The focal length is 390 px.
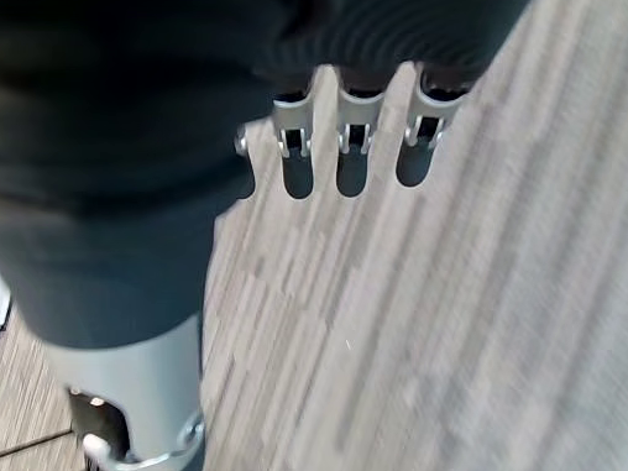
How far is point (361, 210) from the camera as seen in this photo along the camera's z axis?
2.637ft

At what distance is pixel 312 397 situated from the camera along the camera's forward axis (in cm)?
76.4

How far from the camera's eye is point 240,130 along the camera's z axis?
0.208 feet

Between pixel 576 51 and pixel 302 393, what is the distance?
73.0 cm

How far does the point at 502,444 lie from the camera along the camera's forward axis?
0.547m

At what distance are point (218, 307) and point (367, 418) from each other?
50.7 centimetres

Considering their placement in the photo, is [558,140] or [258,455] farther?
[258,455]

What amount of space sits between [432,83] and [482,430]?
0.593 metres

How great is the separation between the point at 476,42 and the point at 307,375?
2.555 feet

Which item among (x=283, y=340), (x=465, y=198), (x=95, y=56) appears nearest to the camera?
(x=95, y=56)

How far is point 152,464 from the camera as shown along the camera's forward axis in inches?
2.61

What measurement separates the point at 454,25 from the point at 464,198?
2.117 ft

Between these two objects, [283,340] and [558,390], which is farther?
[283,340]

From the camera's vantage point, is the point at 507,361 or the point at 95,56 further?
the point at 507,361

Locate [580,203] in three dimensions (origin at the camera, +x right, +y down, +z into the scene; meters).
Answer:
(0.359, -0.041, 0.573)

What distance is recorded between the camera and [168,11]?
4.3 centimetres

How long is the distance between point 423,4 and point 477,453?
64.6 centimetres

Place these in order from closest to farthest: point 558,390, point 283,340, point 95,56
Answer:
point 95,56 < point 558,390 < point 283,340

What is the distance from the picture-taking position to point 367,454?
66.4cm

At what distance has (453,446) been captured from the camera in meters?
0.584

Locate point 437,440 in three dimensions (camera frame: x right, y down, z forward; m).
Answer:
(0.190, 0.318, 0.601)

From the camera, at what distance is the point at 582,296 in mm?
541

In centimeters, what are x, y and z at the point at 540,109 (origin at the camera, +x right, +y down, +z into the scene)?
(33.7, -18.6, 63.9)
